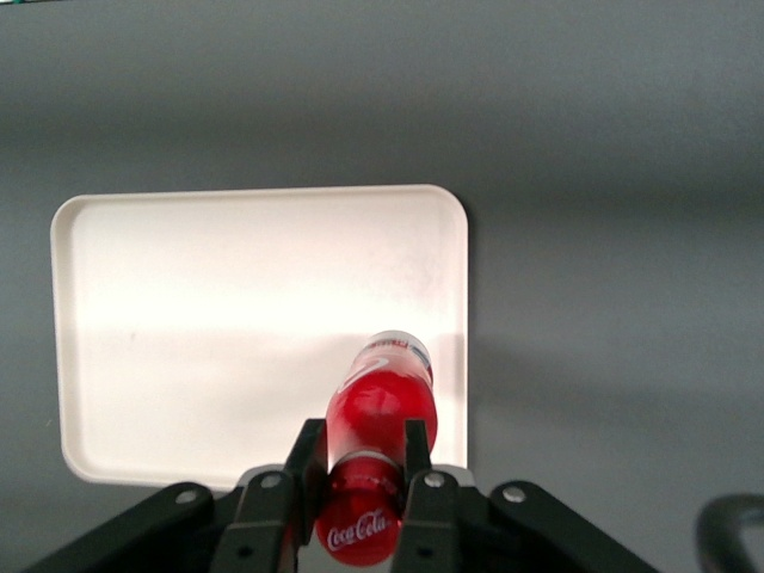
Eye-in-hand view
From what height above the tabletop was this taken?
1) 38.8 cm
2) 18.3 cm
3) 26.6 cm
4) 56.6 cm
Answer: 1)
